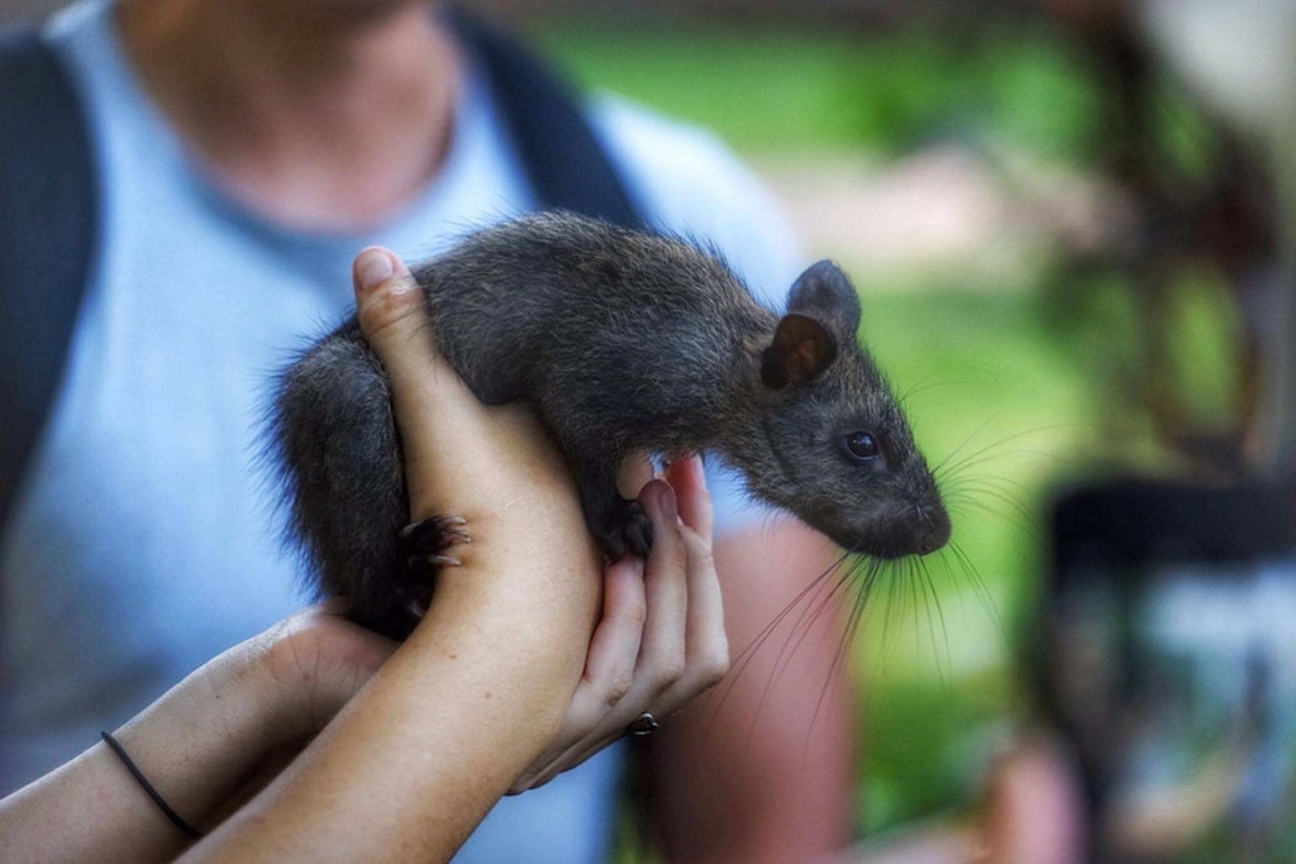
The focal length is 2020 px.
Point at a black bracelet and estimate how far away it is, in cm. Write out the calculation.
Pixel: (149, 788)
Edges: (101, 732), (196, 839)
Size in pixels = √((196 − 101)² + (839 − 732)²) = 143 px
True size ≈ 5.5 cm
Depth = focal length × true size / size in pixels = 2020 × 5.5 / 143 = 77.7 cm
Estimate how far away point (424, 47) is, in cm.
97.0
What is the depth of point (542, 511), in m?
0.773
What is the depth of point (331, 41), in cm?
92.1
